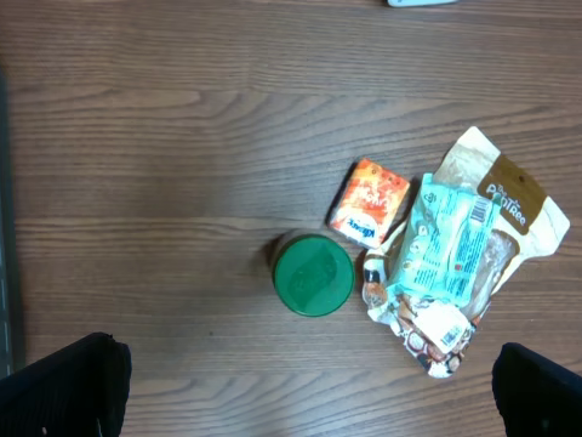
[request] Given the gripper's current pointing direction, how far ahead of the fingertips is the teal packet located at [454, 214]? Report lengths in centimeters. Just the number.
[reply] 26.6
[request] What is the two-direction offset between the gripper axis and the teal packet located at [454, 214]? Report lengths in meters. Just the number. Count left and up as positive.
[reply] -0.138, -0.087
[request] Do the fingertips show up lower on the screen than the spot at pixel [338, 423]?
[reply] no
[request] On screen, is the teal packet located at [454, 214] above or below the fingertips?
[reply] above
